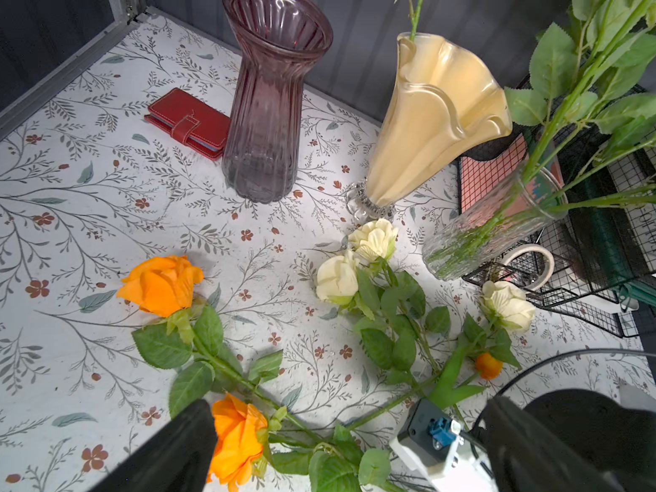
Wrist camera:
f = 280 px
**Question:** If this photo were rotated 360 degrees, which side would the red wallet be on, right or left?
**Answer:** left

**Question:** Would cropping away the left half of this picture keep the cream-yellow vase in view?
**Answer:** yes

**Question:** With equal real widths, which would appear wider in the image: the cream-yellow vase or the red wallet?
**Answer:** the cream-yellow vase

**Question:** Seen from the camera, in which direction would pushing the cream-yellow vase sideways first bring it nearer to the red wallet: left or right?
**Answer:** left

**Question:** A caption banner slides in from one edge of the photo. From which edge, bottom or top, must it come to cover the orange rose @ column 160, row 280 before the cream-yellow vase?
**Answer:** bottom

